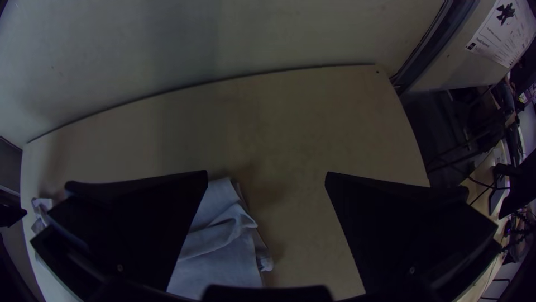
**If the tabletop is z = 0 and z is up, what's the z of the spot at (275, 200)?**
0.0 centimeters

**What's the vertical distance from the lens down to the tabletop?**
25.4 centimeters

